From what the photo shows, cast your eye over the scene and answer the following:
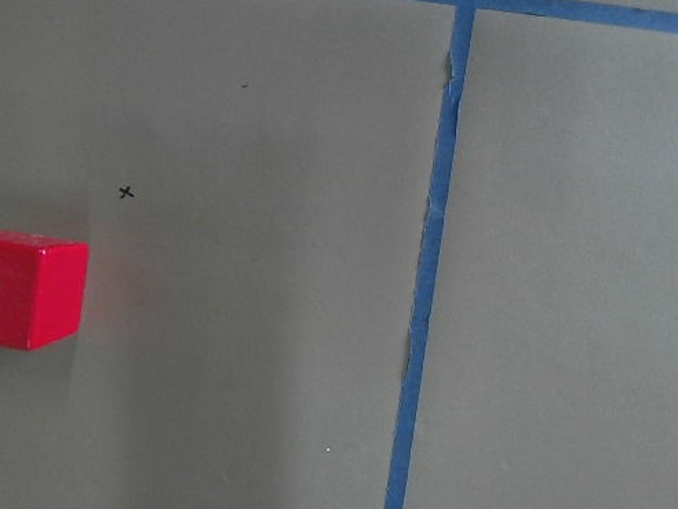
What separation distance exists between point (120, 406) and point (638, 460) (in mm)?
284

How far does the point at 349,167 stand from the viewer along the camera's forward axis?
34.0 centimetres

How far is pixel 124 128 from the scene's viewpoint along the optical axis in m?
0.343

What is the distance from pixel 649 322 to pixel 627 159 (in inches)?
3.45

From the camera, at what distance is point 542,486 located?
13.65 inches

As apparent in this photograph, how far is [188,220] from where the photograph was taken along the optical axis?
0.344 m

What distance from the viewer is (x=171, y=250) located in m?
0.346

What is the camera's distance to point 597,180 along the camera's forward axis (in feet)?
1.103

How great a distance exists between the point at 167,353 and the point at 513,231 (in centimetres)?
19.8

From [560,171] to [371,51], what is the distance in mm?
118

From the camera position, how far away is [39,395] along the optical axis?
0.353 meters

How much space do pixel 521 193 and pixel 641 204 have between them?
63 mm

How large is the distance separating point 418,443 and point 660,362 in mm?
137

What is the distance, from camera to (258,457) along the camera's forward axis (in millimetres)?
350

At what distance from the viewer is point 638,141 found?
0.334m

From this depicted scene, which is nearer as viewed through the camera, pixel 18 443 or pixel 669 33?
pixel 669 33

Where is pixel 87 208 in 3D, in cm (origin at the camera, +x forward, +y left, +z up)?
(34.6, 13.6, 2.5)

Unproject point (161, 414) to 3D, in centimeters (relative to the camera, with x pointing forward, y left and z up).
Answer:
(35.1, 9.7, -8.8)

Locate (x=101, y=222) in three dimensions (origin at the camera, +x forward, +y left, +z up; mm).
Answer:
(346, 129, 17)
